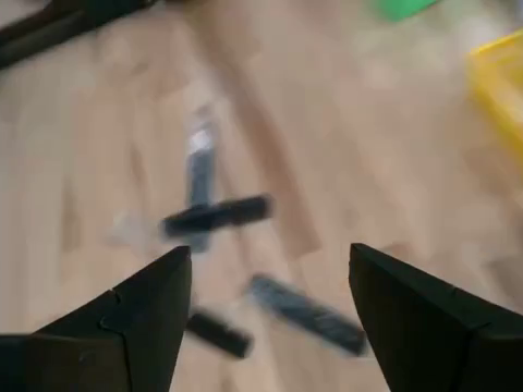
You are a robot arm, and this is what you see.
<question>Sideways and up-down adjustment to point the claw at the yellow bin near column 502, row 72?</question>
<answer>right 266 millimetres / up 49 millimetres</answer>
<question>How far ahead of the fingertips is the yellow bin, measured along the gripper's pointing direction?</question>
<answer>~297 millimetres</answer>
